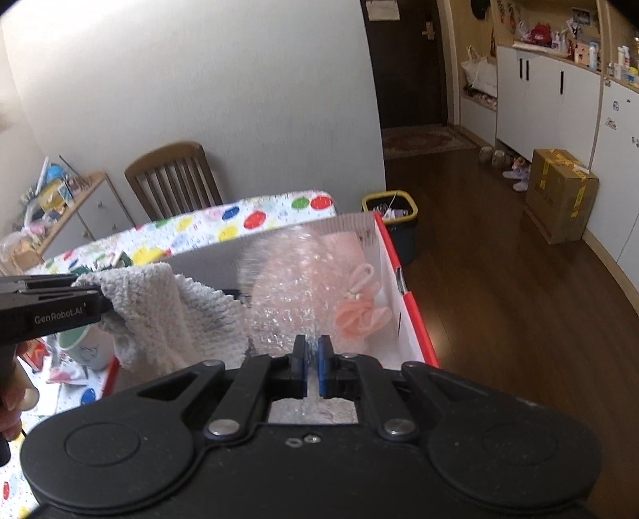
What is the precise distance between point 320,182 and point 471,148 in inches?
68.34

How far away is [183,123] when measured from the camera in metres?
1.059

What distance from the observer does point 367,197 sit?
4.398 feet

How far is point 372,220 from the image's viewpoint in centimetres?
31.1

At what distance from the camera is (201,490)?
0.123 feet

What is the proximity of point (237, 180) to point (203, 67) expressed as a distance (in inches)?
21.55

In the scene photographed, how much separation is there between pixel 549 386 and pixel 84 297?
4.269ft

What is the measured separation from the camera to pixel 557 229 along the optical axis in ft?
3.898

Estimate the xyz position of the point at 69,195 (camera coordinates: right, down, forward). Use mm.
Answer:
(-1080, -343, 951)

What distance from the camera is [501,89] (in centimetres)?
156.4

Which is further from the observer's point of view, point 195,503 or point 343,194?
point 343,194

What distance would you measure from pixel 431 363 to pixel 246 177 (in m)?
1.262

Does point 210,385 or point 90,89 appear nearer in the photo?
point 210,385

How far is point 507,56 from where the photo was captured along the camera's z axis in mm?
1312

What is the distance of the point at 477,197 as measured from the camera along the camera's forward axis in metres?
1.673

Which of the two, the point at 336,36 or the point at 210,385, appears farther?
the point at 336,36

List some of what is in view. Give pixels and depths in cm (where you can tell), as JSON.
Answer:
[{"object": "floor carton", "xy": [559, 196], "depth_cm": 108.6}, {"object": "wooden chair", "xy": [172, 180], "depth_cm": 121.5}, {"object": "bin", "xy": [393, 212], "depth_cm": 131.8}, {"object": "pink mesh bath pouf", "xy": [362, 315]}, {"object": "box", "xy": [393, 272], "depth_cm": 24.8}]

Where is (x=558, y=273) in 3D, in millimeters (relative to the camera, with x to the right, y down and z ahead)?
(1241, 0, 1135)
